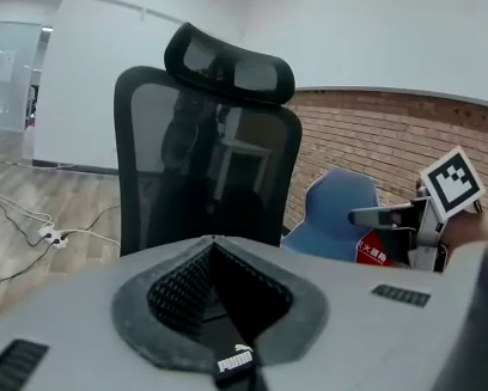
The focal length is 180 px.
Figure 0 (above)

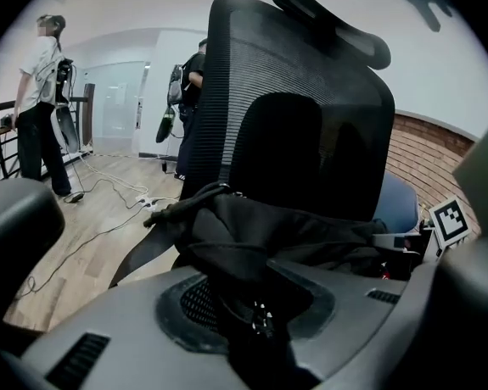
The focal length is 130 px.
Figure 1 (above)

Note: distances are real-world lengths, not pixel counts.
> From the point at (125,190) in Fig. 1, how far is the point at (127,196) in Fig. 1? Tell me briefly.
Estimated: 13.5 centimeters.
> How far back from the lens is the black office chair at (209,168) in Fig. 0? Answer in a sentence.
It's roughly 40.5 centimeters from the lens.
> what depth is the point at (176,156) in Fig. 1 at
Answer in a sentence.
I'd estimate 185.1 centimeters.
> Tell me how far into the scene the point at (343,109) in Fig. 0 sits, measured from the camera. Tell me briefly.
Approximately 129.7 centimeters.
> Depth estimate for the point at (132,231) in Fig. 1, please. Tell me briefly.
64.0 centimeters or so.
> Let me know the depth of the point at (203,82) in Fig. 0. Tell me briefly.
About 33.9 centimeters.
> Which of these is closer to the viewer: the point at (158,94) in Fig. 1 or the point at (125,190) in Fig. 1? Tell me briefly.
The point at (125,190) in Fig. 1, I think.
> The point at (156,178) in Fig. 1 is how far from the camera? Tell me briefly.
Depth: 128.2 centimeters.
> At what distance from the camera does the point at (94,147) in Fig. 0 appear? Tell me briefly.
Somewhere near 156.2 centimeters.
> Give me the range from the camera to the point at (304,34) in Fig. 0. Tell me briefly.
Around 126.7 centimeters.
